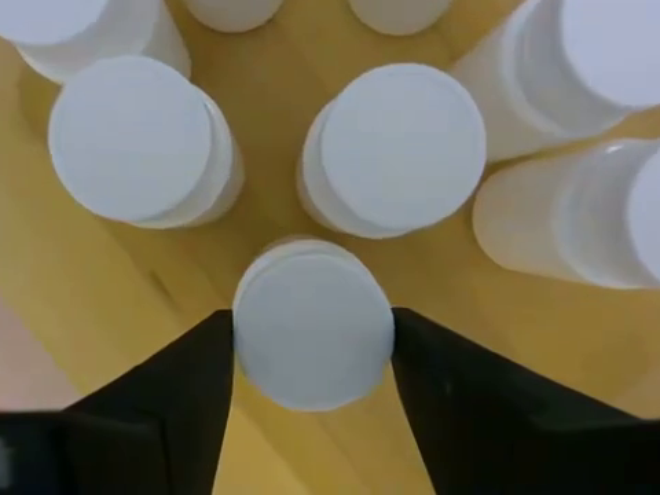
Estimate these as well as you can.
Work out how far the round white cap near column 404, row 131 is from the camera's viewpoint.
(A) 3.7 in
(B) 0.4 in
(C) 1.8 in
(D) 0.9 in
A

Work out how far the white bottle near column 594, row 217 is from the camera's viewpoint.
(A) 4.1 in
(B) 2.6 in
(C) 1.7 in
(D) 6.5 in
A

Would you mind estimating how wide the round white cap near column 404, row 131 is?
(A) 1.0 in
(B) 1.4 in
B

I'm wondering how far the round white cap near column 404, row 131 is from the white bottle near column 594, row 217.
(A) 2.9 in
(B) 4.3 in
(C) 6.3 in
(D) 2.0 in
D

